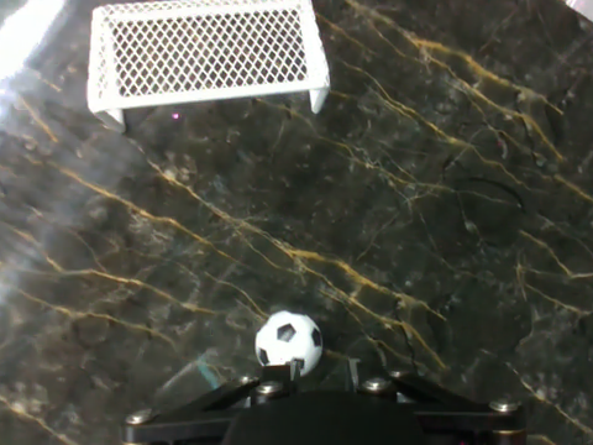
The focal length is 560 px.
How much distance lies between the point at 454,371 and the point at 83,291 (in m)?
0.216

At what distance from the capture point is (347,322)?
325 mm

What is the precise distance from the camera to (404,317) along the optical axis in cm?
32.7

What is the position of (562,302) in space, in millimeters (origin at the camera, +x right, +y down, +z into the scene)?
(163, 49, 334)

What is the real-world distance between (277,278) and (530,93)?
0.192 m

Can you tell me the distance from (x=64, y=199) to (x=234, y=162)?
0.094m

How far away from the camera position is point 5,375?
1.022ft

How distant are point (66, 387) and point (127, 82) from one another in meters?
0.170

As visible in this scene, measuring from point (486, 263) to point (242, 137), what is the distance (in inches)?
6.44

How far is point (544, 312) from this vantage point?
1.093 feet

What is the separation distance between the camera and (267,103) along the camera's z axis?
0.325 metres

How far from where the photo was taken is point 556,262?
334 millimetres

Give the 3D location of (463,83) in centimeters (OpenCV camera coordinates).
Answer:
(10.2, -8.5, 33.3)

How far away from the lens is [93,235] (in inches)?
12.47

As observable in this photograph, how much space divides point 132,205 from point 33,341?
3.51 inches

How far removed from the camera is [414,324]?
1.075ft

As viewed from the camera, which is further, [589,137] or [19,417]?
[589,137]

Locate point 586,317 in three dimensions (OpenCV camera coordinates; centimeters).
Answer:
(17.8, 5.8, 33.5)

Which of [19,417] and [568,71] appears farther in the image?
[568,71]

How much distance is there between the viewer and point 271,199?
1.063ft

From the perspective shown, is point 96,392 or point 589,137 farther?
point 589,137
